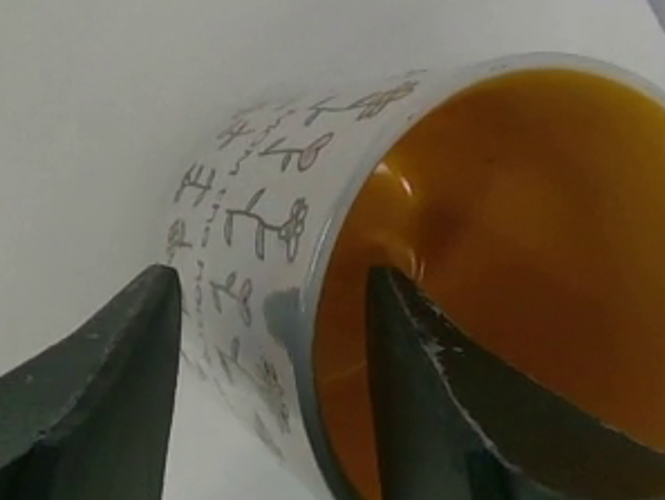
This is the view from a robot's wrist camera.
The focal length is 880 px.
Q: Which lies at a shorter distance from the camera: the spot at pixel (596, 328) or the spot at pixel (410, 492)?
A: The spot at pixel (410, 492)
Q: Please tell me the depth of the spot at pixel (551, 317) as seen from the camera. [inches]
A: Roughly 7.7 inches
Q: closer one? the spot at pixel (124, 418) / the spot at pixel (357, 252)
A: The spot at pixel (124, 418)
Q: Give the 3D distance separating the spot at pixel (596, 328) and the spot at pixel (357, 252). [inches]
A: Roughly 3.2 inches
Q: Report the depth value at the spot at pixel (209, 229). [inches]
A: Roughly 6.8 inches
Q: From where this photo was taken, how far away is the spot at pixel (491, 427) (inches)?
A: Roughly 3.4 inches
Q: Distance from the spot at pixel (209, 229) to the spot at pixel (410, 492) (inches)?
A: Roughly 3.3 inches
